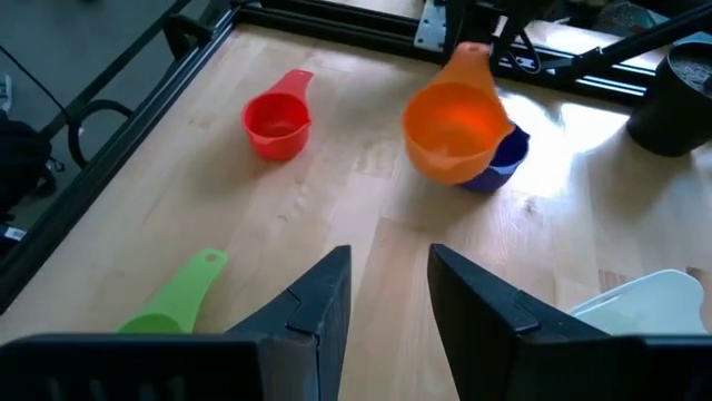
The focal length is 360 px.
(1) Considering only horizontal position, should the handle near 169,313 be moved right or left to be centred in the frame?
A) right B) left
Solution: A
(2) For a robot that picked up the red measuring cup near 275,113, which way would it carry it to reach the dark blue cup near 513,148, left or right in the frame?
A) right B) left
Solution: A
(3) The orange cup near 458,126 is staying where it is; to get the red measuring cup near 275,113 there, must it go farther from the camera or closer to it?
A) closer B) farther
Solution: A
(4) With the orange cup near 458,126 as the goal, is the required motion of the handle to the left or to the right in the image?
A) left B) right
Solution: B
(5) If the goal is to widen the gap to the red measuring cup near 275,113, should the gripper travel up or down in the image?
A) up B) down
Solution: B
(6) Tell me if the handle is up or down from the dark blue cup near 513,148 in this photo.
A) down B) up
Solution: A
(7) On screen, is the handle positioned down or up compared with the orange cup near 458,126?
A) down B) up
Solution: A
(8) Would you say the handle is farther from the viewer than the red measuring cup near 275,113, or closer to the viewer?
A) farther B) closer
Solution: B
